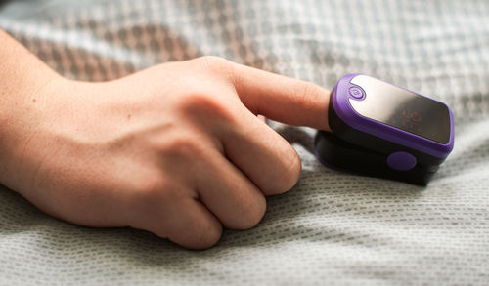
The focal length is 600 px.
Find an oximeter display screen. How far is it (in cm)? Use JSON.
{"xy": [402, 109], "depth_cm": 26.0}
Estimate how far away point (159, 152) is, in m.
0.233
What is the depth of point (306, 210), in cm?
25.0
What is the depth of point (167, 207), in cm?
22.9
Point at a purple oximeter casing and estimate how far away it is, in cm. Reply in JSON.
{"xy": [384, 131], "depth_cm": 25.1}
